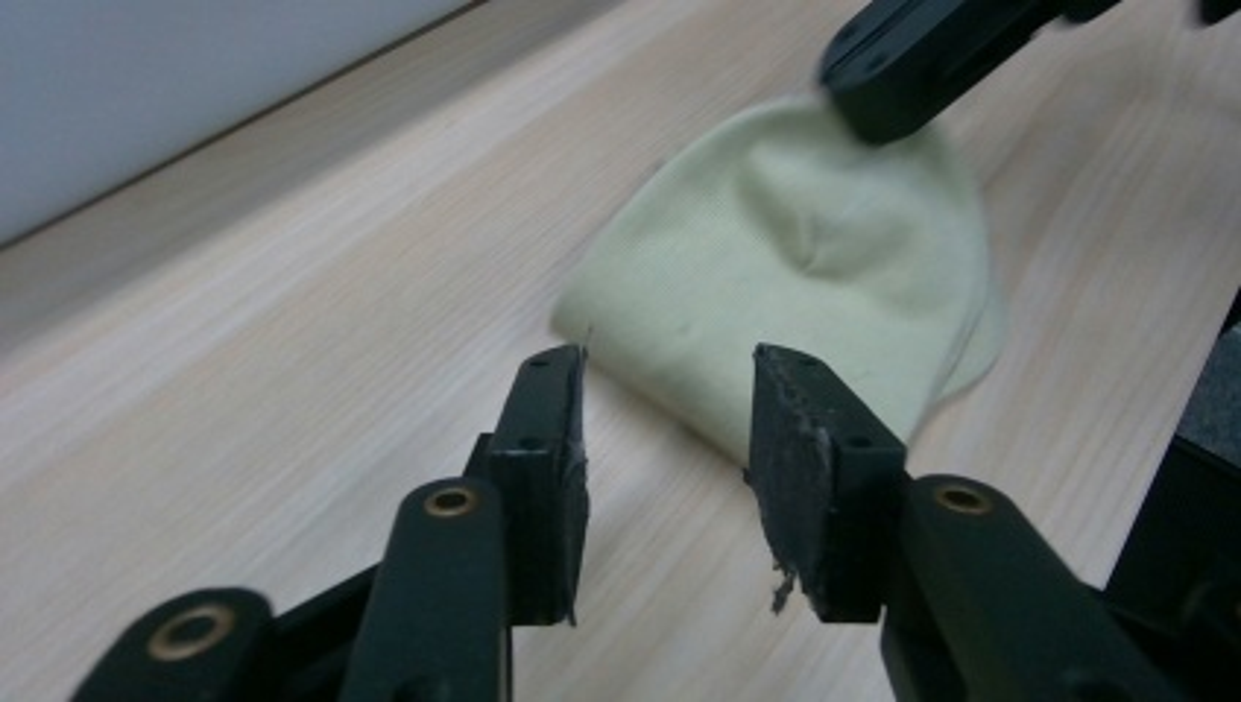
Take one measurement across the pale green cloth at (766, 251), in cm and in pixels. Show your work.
Actual span ≈ 8.4 cm
Edge pixels: (673, 157), (927, 412)
Span in pixels = √((927 − 673)² + (412 − 157)²) = 360 px
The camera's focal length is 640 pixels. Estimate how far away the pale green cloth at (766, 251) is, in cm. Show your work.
Distance from the camera = focal length × actual span / span in pixels = 640 × 8.4 / 360 = 14.9 cm
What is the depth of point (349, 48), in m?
0.190
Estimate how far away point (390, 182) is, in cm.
18.1
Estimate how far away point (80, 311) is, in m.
0.153
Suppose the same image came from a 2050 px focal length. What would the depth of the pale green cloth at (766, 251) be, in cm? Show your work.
Distance from the camera = focal length × actual span / span in pixels = 2050 × 8.4 / 360 = 47.8 cm
